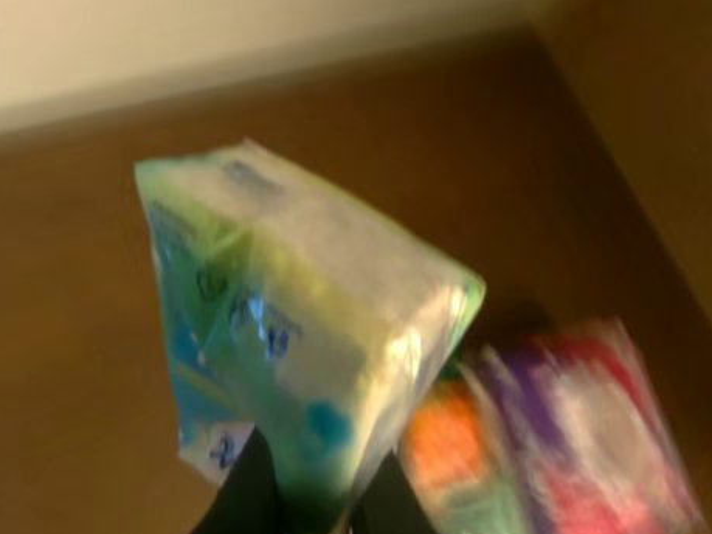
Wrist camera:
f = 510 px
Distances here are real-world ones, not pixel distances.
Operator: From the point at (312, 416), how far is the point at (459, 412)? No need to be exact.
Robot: around 28 centimeters
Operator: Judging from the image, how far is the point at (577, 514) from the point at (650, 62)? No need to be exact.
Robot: around 40 centimeters
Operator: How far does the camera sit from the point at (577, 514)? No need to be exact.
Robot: around 30 centimeters
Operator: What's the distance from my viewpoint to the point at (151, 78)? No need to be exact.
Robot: around 32 centimeters
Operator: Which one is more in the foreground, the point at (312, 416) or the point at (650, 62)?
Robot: the point at (312, 416)
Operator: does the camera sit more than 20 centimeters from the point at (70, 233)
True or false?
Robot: true
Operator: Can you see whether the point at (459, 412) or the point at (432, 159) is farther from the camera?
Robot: the point at (432, 159)
